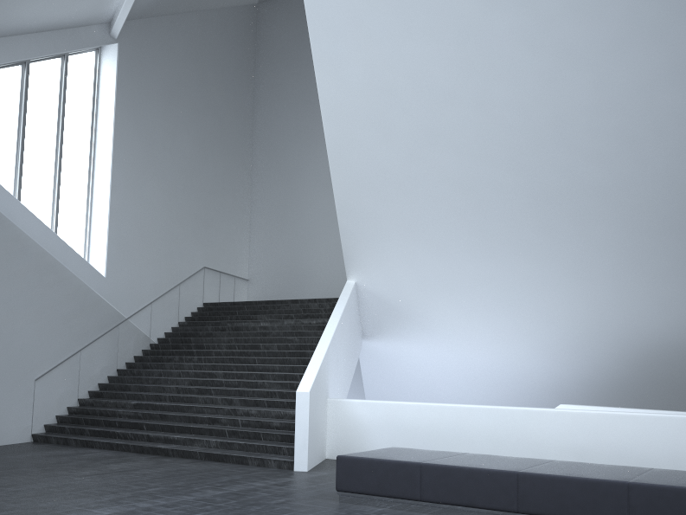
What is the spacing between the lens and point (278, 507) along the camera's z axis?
8.85 metres

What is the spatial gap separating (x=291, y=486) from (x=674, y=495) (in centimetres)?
506

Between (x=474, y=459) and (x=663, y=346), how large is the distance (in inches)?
258

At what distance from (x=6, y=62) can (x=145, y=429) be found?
779 cm

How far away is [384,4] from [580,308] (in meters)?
6.74

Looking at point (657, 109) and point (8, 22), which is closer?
point (657, 109)

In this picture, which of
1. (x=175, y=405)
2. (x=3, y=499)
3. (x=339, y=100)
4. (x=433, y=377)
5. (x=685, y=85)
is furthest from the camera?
(x=433, y=377)

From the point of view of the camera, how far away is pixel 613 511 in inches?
299

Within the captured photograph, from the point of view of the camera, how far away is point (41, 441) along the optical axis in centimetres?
1559

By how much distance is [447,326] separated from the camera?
1742 centimetres

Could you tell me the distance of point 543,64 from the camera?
448 inches

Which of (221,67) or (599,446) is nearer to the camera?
(599,446)

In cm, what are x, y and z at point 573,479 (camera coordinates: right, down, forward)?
(238, 229, 787)

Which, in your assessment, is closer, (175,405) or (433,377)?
(175,405)

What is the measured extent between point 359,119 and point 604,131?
4.52 meters

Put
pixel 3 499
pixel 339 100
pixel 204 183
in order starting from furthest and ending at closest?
pixel 204 183
pixel 339 100
pixel 3 499

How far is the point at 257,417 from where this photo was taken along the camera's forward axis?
14.5m

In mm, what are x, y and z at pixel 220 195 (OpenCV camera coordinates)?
(-3941, -1993, 24686)

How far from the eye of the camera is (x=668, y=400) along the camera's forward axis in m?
15.1

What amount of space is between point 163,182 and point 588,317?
1210 centimetres

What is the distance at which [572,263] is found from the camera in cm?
1391

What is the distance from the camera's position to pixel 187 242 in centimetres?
2244

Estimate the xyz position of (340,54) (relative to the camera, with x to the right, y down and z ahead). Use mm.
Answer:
(-45, -3501, 13377)
